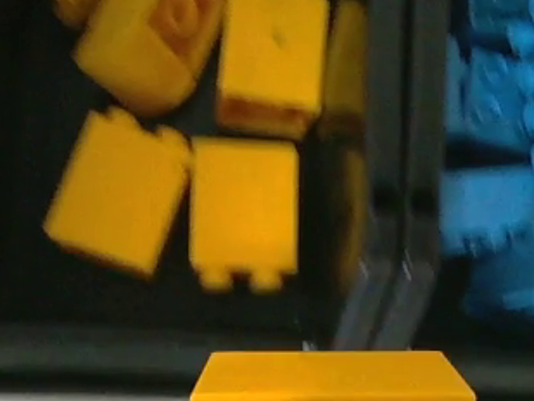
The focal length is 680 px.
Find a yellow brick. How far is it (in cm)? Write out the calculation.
Position in the image: (275, 35)
Edges: (221, 50), (322, 60)
Span in the image = √((322 − 221)² + (60 − 50)²) = 101 px
Physical span ≈ 3.2 cm
Distance from the camera = focal length × physical span / span in the image = 680 × 3.2 / 101 = 21.5 cm
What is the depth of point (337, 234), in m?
0.194
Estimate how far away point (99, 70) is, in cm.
20.7
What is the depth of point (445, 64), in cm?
17.6
